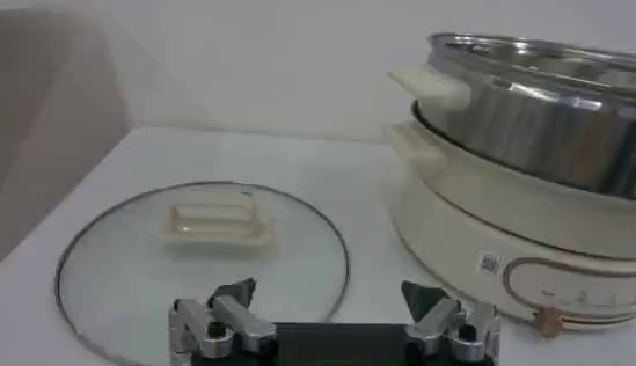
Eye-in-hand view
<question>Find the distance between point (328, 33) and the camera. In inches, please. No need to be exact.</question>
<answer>24 inches.</answer>
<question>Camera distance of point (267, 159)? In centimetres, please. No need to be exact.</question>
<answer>61 centimetres.</answer>
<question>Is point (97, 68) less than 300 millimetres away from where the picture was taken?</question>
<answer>No.</answer>
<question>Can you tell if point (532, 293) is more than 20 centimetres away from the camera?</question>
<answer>Yes.</answer>
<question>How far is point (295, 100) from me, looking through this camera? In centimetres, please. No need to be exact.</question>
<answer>67 centimetres.</answer>
